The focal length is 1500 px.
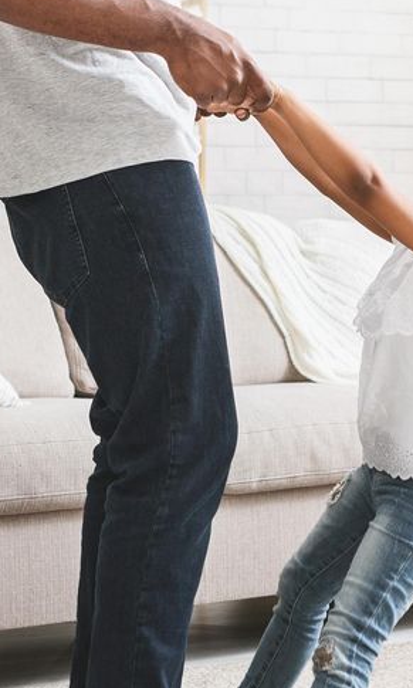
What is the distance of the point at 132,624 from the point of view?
1.64 m

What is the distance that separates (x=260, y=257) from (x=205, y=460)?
1907 millimetres

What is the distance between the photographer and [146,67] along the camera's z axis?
5.28ft

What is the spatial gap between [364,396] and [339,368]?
1362 millimetres

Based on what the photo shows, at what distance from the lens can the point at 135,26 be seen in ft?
4.81

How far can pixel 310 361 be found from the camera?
11.0 ft

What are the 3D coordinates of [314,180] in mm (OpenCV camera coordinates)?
(140, -212, 1946)

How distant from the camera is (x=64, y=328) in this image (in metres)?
3.25

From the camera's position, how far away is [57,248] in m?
1.63

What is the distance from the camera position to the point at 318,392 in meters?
2.95

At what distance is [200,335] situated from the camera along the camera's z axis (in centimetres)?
161

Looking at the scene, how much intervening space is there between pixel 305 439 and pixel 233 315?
67 centimetres

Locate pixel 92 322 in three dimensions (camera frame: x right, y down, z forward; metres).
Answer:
(-0.12, -0.02, 1.61)

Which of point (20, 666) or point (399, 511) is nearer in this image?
point (399, 511)

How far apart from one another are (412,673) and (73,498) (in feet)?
2.16

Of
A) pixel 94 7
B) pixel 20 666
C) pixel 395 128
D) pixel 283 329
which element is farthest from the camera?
pixel 395 128

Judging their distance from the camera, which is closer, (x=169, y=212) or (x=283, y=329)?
(x=169, y=212)

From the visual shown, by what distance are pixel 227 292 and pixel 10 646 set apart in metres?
0.96

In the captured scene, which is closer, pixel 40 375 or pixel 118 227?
pixel 118 227

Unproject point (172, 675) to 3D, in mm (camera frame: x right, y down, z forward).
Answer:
(-37, 361, 1683)

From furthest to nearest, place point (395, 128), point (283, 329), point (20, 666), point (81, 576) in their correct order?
point (395, 128) > point (283, 329) > point (20, 666) > point (81, 576)

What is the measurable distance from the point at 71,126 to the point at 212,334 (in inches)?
10.5

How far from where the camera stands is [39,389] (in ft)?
10.2
